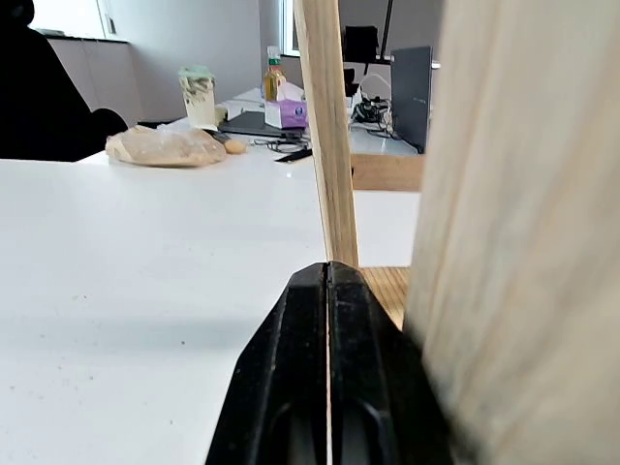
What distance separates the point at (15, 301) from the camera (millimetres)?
242 millimetres
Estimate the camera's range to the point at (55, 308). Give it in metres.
0.240 metres
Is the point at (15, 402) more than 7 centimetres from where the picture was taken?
Yes
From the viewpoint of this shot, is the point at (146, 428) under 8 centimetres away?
No
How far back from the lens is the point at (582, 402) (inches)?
1.6 inches
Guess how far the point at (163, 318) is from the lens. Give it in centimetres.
24.0 centimetres
